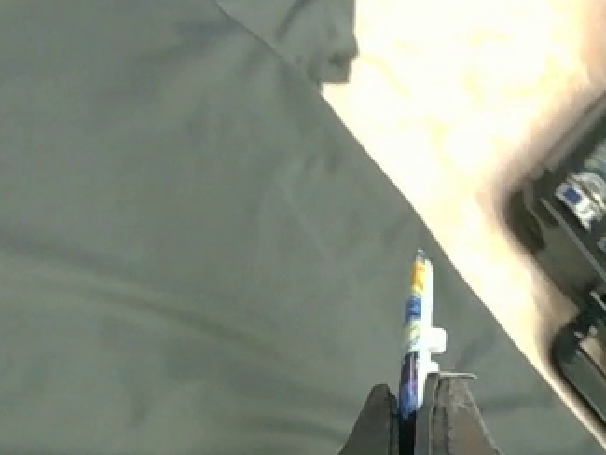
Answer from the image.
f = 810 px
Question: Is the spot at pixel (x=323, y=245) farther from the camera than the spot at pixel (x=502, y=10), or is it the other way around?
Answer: the spot at pixel (x=502, y=10)

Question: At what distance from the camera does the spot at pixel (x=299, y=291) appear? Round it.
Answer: 51 centimeters

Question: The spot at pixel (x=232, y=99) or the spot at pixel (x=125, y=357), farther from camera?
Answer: the spot at pixel (x=232, y=99)

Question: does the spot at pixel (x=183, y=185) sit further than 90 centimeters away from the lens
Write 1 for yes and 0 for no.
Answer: 0

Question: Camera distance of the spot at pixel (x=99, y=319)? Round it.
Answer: 45 centimeters

